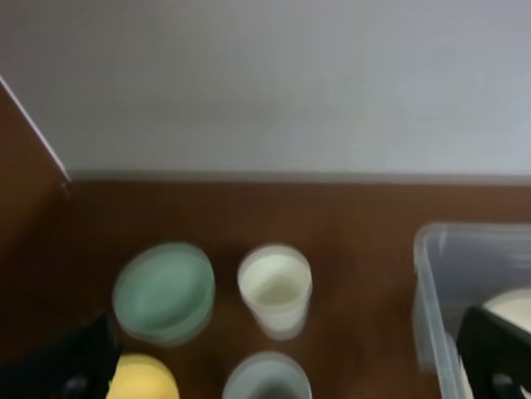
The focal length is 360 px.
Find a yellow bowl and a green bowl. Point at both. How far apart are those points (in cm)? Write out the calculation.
Yellow bowl: at (144, 381), depth ≈ 38.2 cm
Green bowl: at (164, 288), depth ≈ 47.9 cm
Difference in the image plane ≈ 7.8 cm
Depth difference = 47.9 - 38.2 = 9.7 cm
Total distance = √(difference in the image plane² + depth difference²) = √(7.8² + 9.7²) = 12.4 cm
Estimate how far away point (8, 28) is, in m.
0.480
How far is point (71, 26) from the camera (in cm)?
47.0
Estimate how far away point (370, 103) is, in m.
0.504
